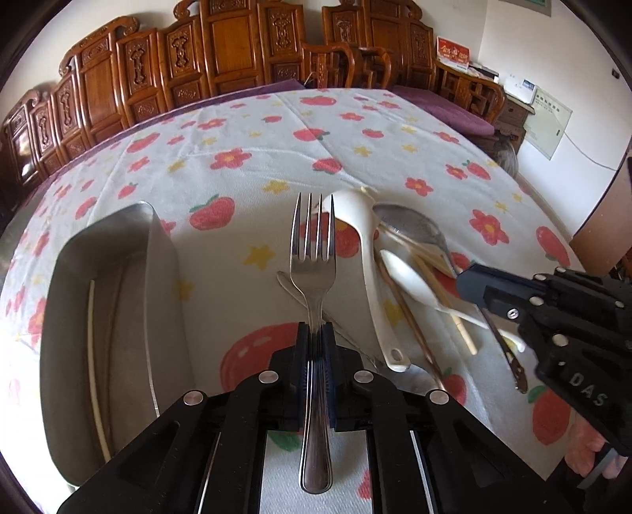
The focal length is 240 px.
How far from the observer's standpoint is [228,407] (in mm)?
62

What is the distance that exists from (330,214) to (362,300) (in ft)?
0.22

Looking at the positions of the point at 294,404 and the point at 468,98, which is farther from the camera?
the point at 468,98

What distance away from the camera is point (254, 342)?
0.508ft

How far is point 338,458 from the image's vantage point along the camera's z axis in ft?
0.37

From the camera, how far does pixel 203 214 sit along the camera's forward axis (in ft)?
0.73

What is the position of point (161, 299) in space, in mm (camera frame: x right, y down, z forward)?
(-97, 19, 130)

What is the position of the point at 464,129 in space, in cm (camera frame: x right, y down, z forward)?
(59.9, -56.1, 71.9)

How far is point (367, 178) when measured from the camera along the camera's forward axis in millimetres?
259

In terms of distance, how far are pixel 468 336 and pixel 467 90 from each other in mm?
1368

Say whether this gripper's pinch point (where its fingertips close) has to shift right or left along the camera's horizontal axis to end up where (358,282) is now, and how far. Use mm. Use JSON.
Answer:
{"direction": "right", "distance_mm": 33}

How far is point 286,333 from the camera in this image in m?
0.16

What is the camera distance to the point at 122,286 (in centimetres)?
17.1

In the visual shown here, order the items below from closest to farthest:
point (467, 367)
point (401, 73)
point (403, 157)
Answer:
point (467, 367) → point (403, 157) → point (401, 73)

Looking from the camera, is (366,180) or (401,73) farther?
(401,73)

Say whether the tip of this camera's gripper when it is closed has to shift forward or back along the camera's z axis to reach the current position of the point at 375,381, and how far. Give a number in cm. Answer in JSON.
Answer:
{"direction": "back", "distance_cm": 5.5}

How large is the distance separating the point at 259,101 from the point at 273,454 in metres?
0.58

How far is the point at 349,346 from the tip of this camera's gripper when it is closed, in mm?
38

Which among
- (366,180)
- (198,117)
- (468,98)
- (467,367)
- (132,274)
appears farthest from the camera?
(468,98)

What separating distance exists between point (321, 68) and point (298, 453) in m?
1.06

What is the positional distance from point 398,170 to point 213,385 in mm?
296

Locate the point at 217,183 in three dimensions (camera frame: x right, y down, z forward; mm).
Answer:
(-114, -99, 253)

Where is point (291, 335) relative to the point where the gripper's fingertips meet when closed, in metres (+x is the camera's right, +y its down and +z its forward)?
(-0.016, 0.010, 0.028)

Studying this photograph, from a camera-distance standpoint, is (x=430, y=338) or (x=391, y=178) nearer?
(x=430, y=338)

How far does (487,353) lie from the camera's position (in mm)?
147

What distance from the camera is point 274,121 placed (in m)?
0.35

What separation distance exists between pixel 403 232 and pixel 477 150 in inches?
15.44
